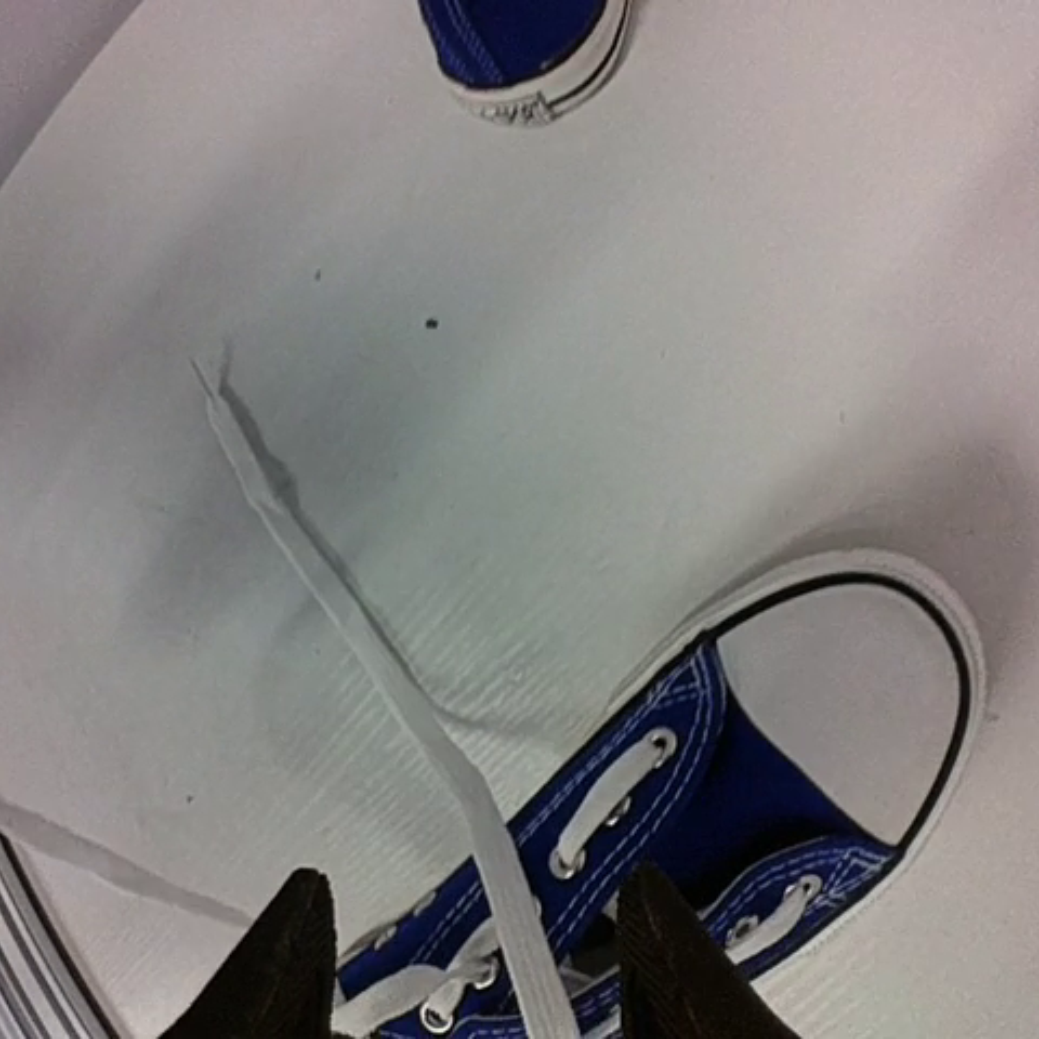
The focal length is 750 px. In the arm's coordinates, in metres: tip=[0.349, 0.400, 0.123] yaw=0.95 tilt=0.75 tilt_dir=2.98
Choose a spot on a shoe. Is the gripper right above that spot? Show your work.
Shoe: pixel (765, 812)
Going straight down, the gripper lands at: (612, 804)
Gap right in the image ≈ 0.035 m
Gap up in the image ≈ -0.002 m
Image right, in the arm's axes = (cos(yaw), sin(yaw)) = (cos(0.95), sin(0.95)) = (0.582, 0.813)
Image up, in the arm's axes = (-sin(yaw), cos(yaw)) = (-0.813, 0.582)
Move = gap right × image right + gap up × image up = 0.035 × (0.582, 0.813) + (-0.002) × (-0.813, 0.582) = (0.022, 0.027) m
New position = tip + move = (0.349, 0.400) + (0.022, 0.027) = (0.371, 0.427) m
Distance to move = √(0.022² + 0.027²) = 0.035 m
Lined up (within 0.02 m)? 0.035 ≥ 0.02, so no
